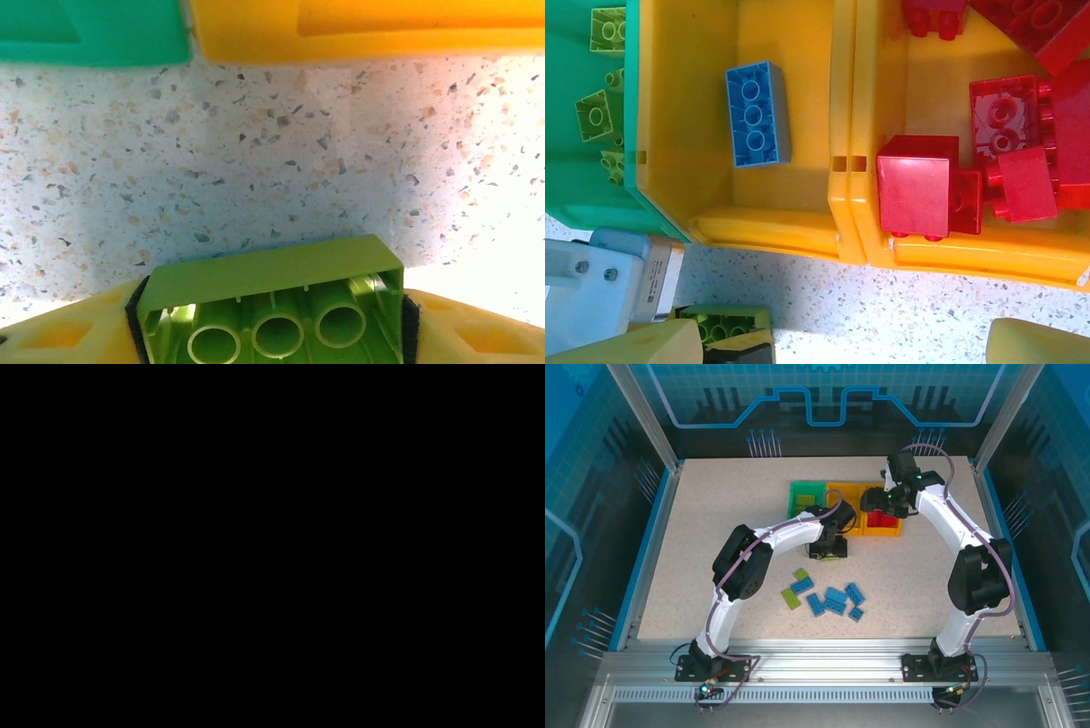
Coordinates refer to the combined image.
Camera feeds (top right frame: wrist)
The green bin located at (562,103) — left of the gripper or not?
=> yes
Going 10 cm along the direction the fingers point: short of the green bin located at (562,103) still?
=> yes
